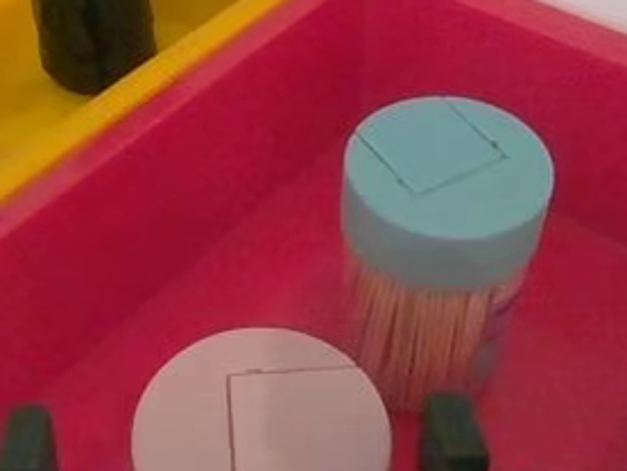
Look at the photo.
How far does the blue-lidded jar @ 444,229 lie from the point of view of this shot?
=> Approx. 20.0 centimetres.
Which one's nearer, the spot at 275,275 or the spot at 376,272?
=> The spot at 376,272.
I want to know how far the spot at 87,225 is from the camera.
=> Approx. 23.6 centimetres.
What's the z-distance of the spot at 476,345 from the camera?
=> Approx. 23.1 centimetres.
